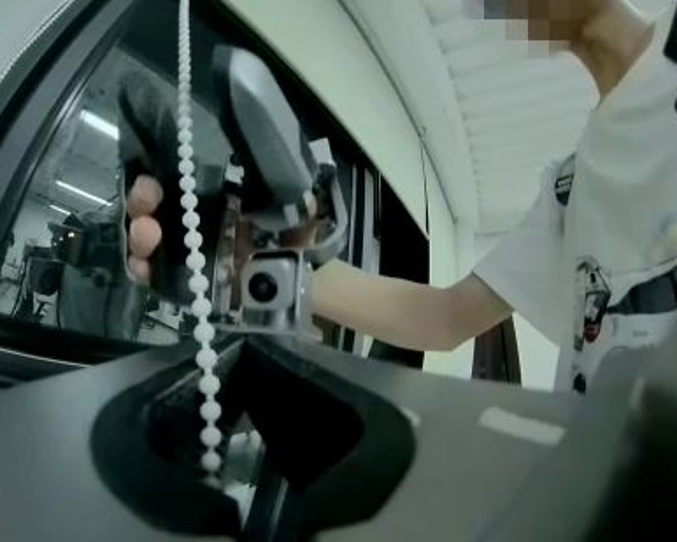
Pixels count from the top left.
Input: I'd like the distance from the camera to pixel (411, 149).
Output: About 1397 mm.
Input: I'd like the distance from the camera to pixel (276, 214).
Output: About 147 mm.
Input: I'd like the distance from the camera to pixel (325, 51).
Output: About 619 mm.
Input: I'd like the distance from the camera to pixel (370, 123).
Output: About 861 mm.
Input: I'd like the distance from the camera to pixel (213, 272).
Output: About 148 mm.
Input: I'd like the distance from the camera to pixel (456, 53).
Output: About 1325 mm.
